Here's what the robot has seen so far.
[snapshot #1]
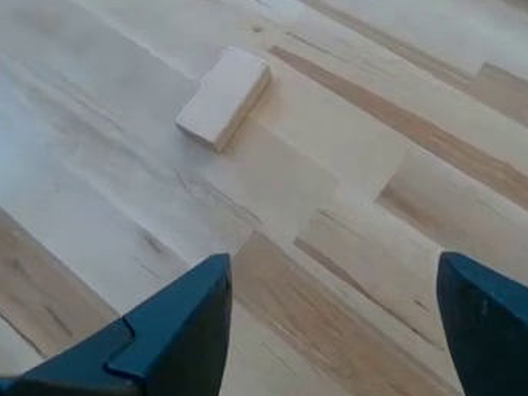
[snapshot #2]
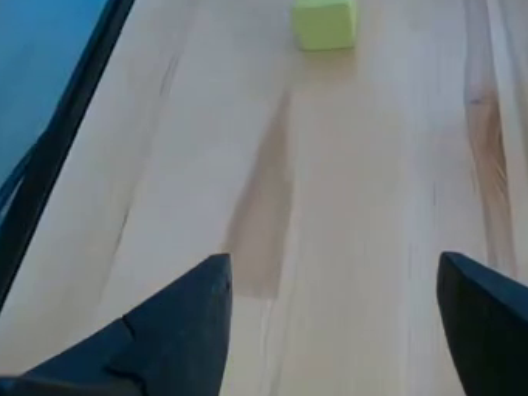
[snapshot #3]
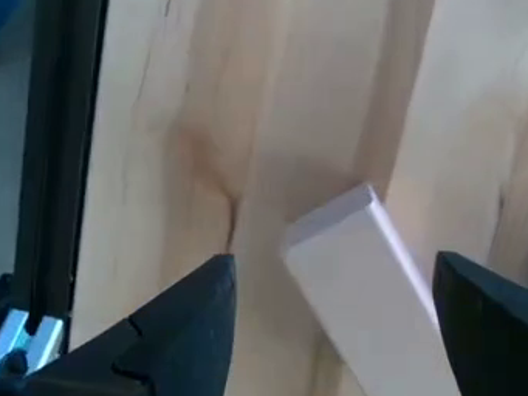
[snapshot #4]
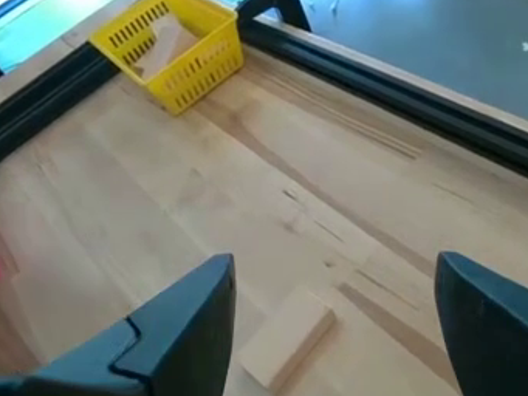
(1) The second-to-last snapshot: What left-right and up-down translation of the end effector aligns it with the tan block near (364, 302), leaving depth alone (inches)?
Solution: Right by 0.4 in, down by 0.9 in
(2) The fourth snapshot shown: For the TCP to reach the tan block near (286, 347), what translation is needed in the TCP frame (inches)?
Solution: Left by 0.6 in, down by 5.4 in, forward by 5.9 in
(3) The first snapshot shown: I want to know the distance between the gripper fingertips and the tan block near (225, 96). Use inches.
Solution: About 8.3 in
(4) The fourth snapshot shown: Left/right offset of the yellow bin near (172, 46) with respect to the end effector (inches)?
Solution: Left by 5.0 in
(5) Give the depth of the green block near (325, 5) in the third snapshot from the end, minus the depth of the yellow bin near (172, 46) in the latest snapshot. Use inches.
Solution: -8.9 in
